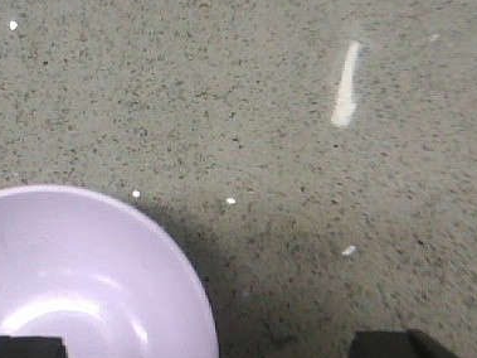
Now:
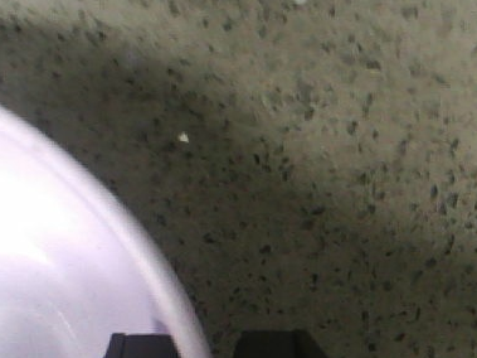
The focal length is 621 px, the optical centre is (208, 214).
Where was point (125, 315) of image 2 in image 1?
[141, 315]
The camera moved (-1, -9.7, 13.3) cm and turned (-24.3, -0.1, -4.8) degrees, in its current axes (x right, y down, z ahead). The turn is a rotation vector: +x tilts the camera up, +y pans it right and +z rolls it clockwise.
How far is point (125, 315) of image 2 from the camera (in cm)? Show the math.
Same point in image 1: (141, 315)
Lens distortion: small
Without the rotation = (141, 315) rotated by (24.3, 0.1, 4.8) degrees = (143, 41)
Parallax in y = 41 - 315 = -274 px
Pixels from centre = 41 - 214 = -173 px
Depth = (focal length * move down - pixels from centre * move ahead) / parallax = (621 * (-9.7) - (-173) * 13.3) / (-274) = (-6023.7 - (-2300.9)) / (-274) = -3722.8 / (-274) = 13.6 cm
